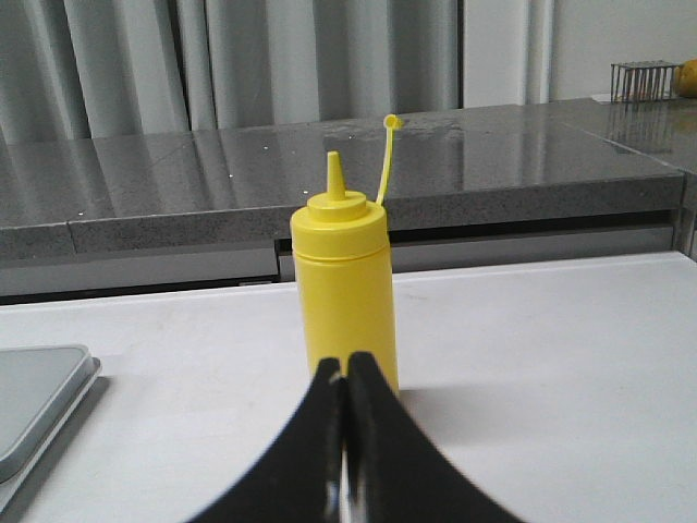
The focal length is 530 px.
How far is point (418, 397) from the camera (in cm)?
41.8
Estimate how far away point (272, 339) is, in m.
0.522
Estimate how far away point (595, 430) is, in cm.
37.0
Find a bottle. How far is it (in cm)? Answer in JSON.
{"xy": [340, 283], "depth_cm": 32.1}
